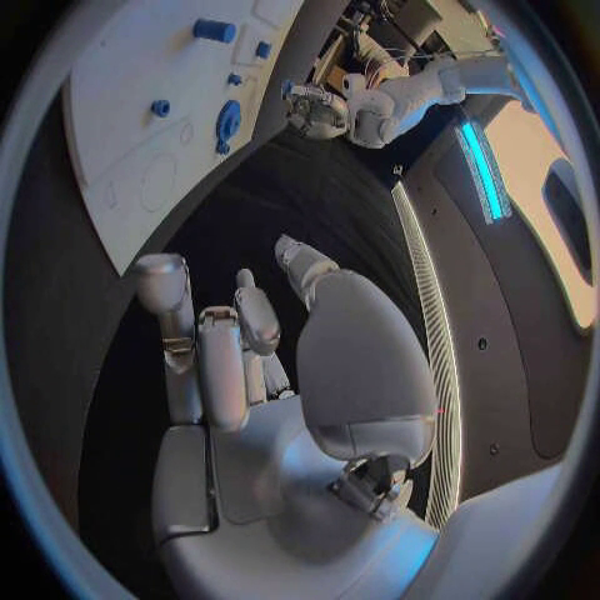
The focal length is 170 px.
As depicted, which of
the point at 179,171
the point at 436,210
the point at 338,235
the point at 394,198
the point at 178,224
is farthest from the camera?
the point at 394,198

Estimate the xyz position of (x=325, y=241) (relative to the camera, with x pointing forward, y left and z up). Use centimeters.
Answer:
(99.2, -18.2, 28.1)

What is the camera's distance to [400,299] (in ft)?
4.10

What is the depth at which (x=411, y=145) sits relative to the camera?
6.375 feet

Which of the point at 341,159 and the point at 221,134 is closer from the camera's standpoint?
the point at 221,134

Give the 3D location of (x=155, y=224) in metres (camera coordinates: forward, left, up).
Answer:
(0.181, 0.197, 0.085)

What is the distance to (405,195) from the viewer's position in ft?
7.22

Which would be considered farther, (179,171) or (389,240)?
(389,240)

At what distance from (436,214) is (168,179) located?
245.4 centimetres

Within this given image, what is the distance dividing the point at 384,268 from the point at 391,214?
3.802 ft

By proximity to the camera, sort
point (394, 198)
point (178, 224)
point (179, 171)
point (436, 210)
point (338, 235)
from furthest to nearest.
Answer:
point (394, 198)
point (436, 210)
point (338, 235)
point (178, 224)
point (179, 171)

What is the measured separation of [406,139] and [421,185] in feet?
2.39

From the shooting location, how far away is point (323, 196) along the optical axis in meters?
1.17

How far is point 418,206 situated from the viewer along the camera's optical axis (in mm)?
1893

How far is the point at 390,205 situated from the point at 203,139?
2.61 m

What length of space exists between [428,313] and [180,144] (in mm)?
1842

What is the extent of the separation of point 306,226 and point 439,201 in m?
1.95

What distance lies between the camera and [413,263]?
1.68 metres

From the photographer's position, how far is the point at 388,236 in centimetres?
157.5

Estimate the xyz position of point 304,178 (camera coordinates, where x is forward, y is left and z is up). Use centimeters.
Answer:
(114.0, -6.6, 72.8)

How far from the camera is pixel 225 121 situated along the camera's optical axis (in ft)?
0.66

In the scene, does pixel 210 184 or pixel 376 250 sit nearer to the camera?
pixel 210 184

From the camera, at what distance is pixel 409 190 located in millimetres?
2146
